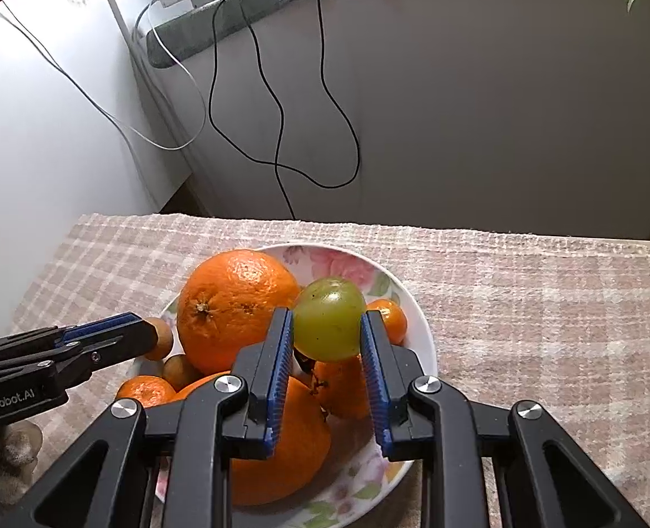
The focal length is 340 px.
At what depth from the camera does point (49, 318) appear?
301mm

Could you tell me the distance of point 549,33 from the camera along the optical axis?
0.287m

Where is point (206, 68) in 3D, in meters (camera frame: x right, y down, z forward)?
(-0.196, -0.317, 0.471)

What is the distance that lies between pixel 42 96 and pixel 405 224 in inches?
26.83

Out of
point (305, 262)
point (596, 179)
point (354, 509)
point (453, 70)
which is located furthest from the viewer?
point (596, 179)

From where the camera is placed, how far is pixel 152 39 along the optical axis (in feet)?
1.468

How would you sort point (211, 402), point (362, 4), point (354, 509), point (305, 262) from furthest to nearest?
point (362, 4)
point (305, 262)
point (354, 509)
point (211, 402)

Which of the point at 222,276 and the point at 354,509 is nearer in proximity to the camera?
the point at 354,509

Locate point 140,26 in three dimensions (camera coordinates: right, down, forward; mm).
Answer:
(-356, -442, 464)

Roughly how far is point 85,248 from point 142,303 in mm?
184

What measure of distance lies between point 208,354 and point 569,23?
50.9cm

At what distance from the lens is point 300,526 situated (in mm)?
116

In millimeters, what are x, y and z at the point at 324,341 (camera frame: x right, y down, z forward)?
(0, 28, 121)

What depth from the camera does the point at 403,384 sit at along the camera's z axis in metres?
0.083

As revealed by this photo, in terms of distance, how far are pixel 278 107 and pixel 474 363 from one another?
18.39 inches

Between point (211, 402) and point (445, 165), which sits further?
point (445, 165)

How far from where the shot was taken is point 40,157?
1.235ft

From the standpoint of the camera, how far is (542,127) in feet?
1.288

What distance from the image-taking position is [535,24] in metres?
0.286

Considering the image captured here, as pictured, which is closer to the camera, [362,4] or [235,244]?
[235,244]

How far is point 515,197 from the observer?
501 mm

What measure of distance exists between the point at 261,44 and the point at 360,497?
52.0 centimetres

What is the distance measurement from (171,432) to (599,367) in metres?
0.207
